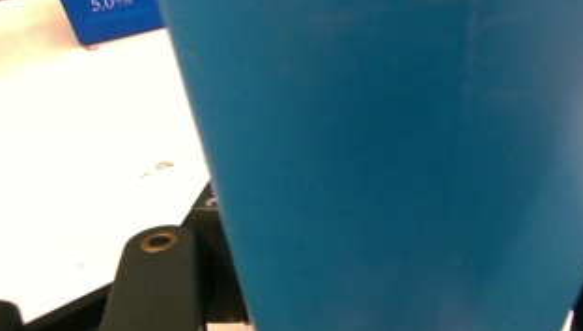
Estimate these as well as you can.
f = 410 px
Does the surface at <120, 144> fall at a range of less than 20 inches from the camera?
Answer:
Yes.
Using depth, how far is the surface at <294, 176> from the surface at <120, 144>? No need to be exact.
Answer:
Approximately 8 inches.
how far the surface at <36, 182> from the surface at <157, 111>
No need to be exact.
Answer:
Roughly 3 inches in a straight line.
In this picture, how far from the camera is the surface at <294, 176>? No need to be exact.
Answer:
2 inches from the camera.
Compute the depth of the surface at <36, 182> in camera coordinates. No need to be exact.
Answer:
About 8 inches.
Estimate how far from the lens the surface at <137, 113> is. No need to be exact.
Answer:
The depth is 10 inches.
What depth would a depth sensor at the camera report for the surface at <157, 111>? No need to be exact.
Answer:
The surface at <157, 111> sits about 10 inches away.
